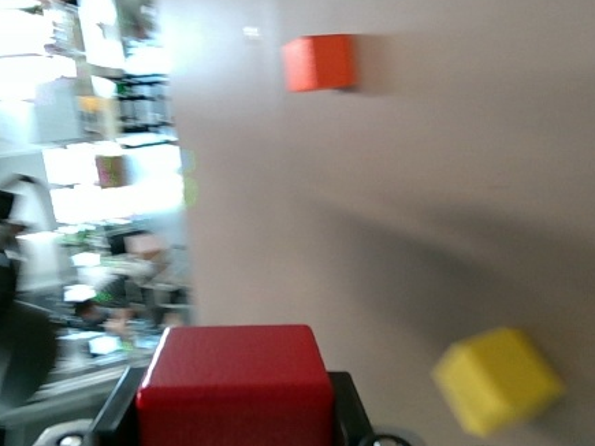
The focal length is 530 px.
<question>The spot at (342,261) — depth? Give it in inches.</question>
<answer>24.0 inches.</answer>
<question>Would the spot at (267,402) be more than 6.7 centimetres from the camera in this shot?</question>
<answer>Yep.</answer>
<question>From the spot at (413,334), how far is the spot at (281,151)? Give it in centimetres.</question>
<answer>32.8 centimetres.</answer>
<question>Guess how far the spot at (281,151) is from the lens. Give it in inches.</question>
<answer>28.5 inches.</answer>
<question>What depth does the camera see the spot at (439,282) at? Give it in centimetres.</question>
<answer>45.1 centimetres.</answer>
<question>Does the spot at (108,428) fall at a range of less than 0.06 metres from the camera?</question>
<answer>Nope.</answer>
